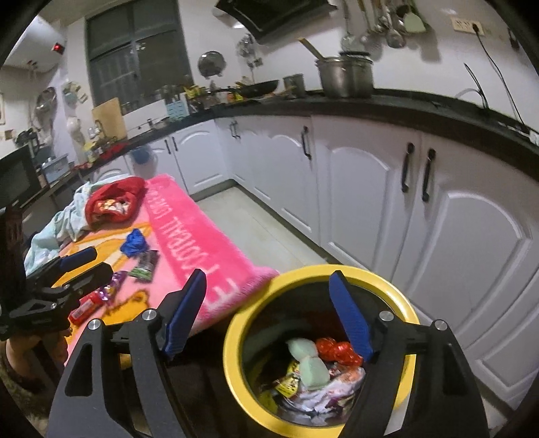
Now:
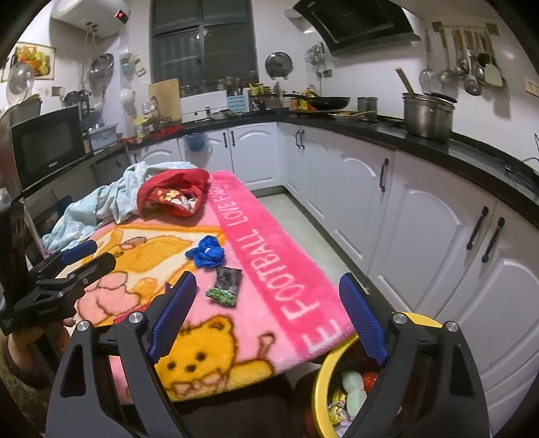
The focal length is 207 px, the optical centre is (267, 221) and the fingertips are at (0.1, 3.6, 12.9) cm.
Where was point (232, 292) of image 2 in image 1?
[148, 269]
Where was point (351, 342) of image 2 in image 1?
[261, 301]
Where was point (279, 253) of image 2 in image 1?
[191, 231]
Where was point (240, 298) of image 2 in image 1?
[155, 273]
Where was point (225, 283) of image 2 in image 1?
[142, 263]
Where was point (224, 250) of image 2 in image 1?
[147, 238]
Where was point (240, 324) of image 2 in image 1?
[153, 294]
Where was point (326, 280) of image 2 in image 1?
[229, 245]
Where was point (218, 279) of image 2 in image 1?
[139, 261]
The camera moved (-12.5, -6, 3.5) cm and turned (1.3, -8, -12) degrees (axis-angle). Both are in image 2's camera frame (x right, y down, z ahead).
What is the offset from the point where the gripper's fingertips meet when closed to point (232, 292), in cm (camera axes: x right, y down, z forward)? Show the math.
In image 1: (148, 269)
Lens distortion: too large to triangulate
Depth by eye ≈ 30.2 cm
Right of the camera ≈ -5.4 cm
Down from the camera ≈ 11.0 cm
From the fingertips = (right, down, depth) - fingertips = (-5.4, 11.0, 30.2) - (0.1, 3.6, 12.9) = (-5.5, 7.4, 17.3) cm
Is that point where the fingertips would close? no
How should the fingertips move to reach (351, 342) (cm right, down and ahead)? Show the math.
In image 1: (261, 301)
Lens distortion: too large to triangulate
Depth by eye ≈ 26.3 cm
Right of the camera ≈ 13.0 cm
Down from the camera ≈ 18.9 cm
From the fingertips = (right, down, depth) - fingertips = (13.0, 18.9, 26.3) - (0.1, 3.6, 12.9) = (12.9, 15.3, 13.4) cm
Is that point where the fingertips would close? no
